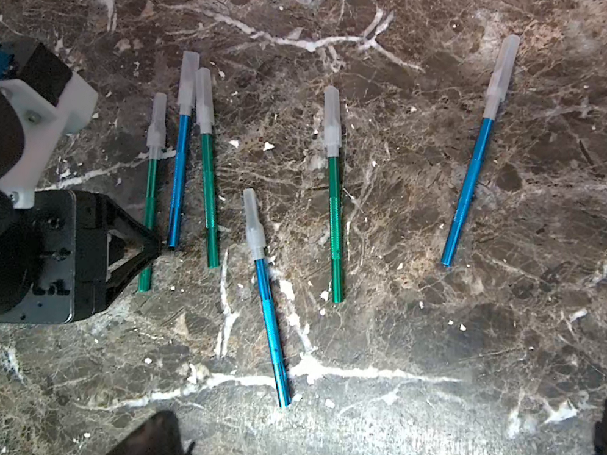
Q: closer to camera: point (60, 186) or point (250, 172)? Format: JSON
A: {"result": "point (250, 172)"}
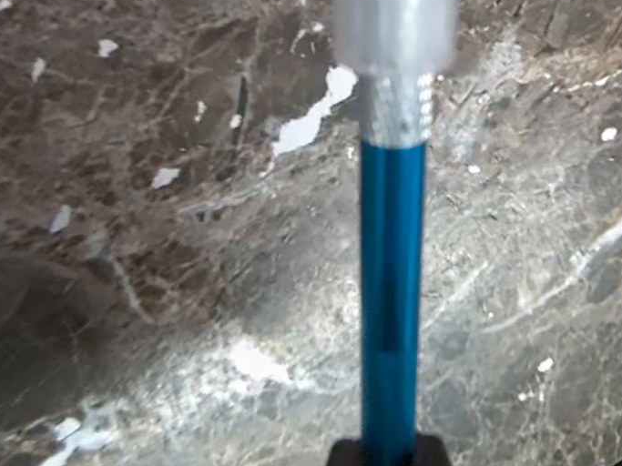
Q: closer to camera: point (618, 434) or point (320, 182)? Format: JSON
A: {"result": "point (320, 182)"}
